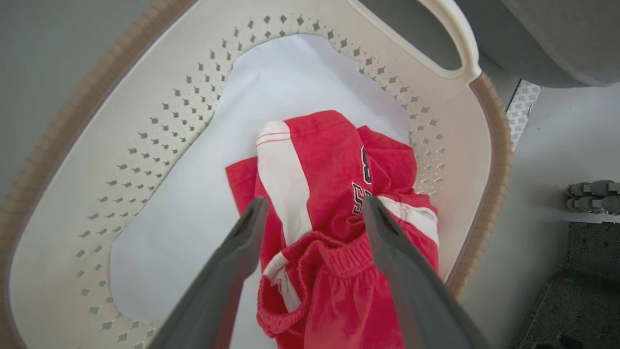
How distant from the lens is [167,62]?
0.141 meters

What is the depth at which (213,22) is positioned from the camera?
0.150 meters

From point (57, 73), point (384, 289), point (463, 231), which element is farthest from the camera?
point (57, 73)

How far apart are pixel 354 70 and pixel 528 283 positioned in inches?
15.53

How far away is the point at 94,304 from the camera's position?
14.9 cm

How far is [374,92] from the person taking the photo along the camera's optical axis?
0.705 feet

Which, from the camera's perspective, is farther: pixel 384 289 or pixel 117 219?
pixel 117 219

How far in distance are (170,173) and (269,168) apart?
0.099m

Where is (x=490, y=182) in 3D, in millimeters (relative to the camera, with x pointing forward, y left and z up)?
(162, -126, 1)

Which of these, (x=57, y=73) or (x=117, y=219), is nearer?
(x=117, y=219)

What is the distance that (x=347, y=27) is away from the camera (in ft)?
0.575

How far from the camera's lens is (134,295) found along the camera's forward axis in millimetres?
178

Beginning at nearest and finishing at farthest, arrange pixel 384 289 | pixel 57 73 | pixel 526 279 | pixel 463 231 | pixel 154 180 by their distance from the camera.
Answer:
pixel 384 289 < pixel 463 231 < pixel 154 180 < pixel 57 73 < pixel 526 279

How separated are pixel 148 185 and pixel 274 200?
104 mm

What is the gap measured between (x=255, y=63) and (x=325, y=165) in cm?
11.2

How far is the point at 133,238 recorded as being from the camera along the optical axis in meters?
0.190

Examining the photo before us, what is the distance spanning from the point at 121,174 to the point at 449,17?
9.15 inches

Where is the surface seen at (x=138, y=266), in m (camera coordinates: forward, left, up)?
(0.187, 0.139, -0.066)

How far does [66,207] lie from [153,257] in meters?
0.083

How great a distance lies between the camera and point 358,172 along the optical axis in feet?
0.613

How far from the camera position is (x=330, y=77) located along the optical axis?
214mm

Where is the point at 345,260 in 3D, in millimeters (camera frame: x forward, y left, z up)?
(140, -21, -45)
